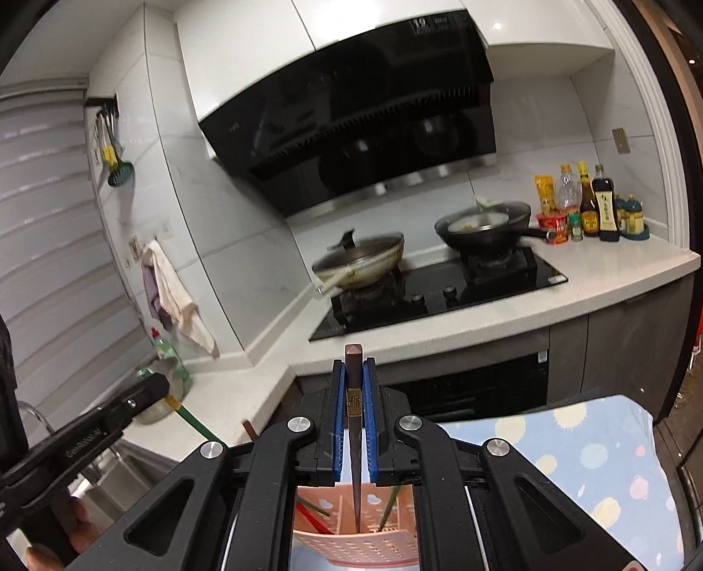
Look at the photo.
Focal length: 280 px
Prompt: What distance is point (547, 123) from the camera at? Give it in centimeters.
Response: ~80.6 cm.

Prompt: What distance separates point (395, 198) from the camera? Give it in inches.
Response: ~42.9 in.

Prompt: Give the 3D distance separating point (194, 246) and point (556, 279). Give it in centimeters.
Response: ~97.6 cm.

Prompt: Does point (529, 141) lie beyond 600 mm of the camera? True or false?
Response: True.

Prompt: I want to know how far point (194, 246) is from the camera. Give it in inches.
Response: ~27.2 in.

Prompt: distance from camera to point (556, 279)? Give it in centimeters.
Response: ~60.0 cm.

